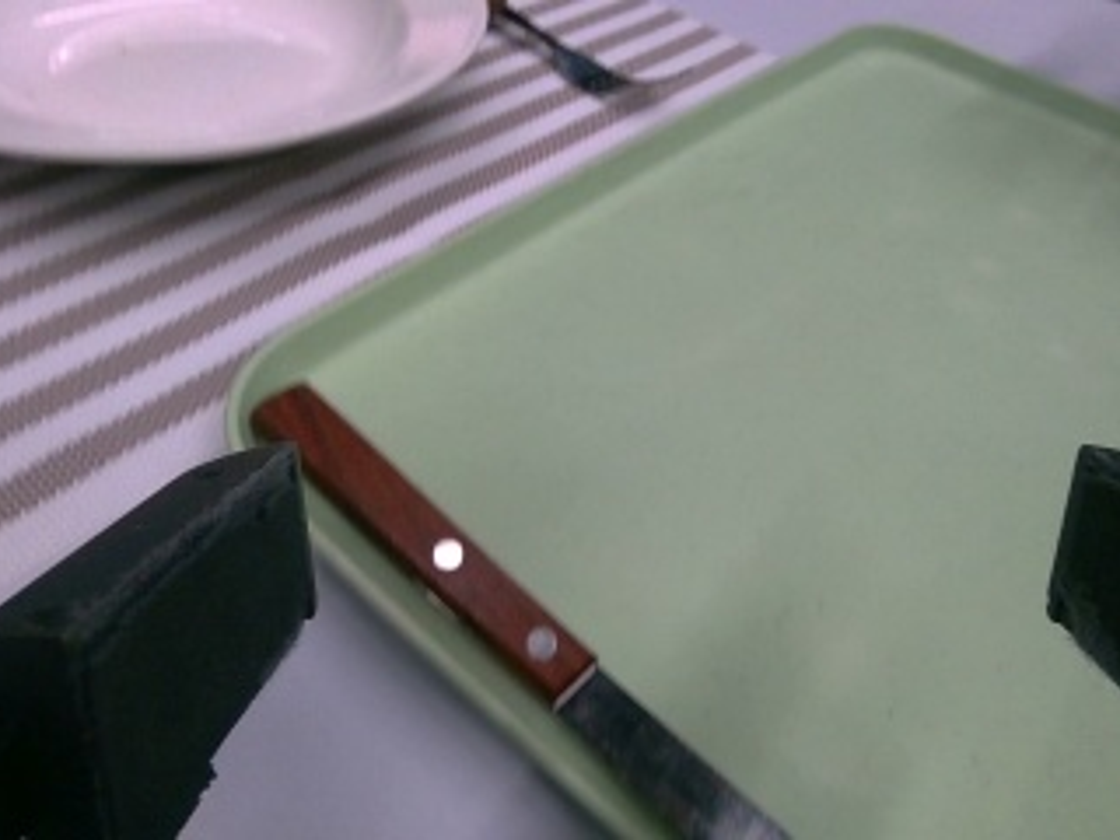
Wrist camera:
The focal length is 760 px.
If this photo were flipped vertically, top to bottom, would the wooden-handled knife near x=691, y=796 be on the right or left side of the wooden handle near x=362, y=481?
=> right
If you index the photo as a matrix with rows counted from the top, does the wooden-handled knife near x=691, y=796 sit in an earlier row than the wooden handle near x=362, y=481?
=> no
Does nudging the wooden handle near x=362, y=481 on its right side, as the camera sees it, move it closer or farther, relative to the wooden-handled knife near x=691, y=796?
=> farther
